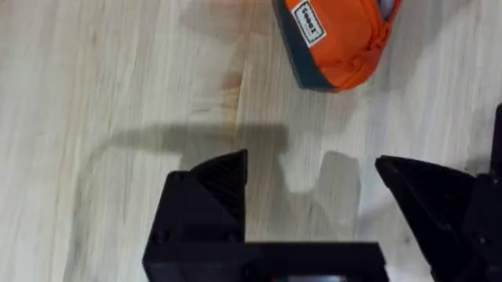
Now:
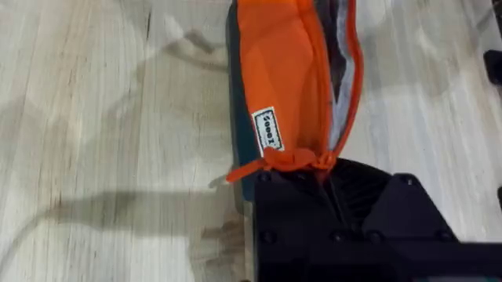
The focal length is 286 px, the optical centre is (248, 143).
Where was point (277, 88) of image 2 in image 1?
out of view
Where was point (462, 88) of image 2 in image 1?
out of view
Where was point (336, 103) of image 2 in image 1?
out of view
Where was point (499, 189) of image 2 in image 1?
[500, 104]
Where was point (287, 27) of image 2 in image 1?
out of view
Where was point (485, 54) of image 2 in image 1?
out of view
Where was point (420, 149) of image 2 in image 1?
[427, 51]
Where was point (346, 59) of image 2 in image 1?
out of view
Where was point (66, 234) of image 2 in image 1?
[97, 66]
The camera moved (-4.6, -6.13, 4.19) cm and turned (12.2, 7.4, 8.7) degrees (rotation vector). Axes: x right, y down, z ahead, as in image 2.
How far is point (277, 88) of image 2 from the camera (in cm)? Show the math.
Same point in image 1: out of view, so can't triangulate
Depth by eye ≈ 20.6 cm
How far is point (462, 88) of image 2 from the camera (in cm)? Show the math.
Same point in image 1: out of view, so can't triangulate
Depth by eye ≈ 34.7 cm
